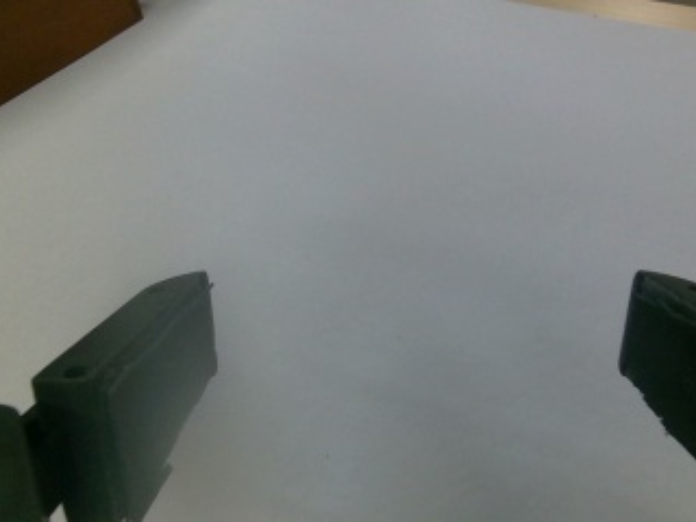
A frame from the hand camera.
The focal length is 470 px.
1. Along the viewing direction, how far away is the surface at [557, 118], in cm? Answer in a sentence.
Measured from the camera, the surface at [557, 118] is 23.6 cm away.
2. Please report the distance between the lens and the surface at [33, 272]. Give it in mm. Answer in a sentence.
The surface at [33, 272] lies at roughly 189 mm from the camera.
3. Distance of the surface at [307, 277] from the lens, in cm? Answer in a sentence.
From the viewpoint of this photo, the surface at [307, 277] is 18.0 cm away.
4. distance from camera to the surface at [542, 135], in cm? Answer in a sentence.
The distance from the camera to the surface at [542, 135] is 22.7 cm.
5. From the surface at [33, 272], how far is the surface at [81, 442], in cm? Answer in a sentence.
As the crow flies, the surface at [33, 272] to the surface at [81, 442] is 15.4 cm.
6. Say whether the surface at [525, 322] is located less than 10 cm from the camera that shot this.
nope
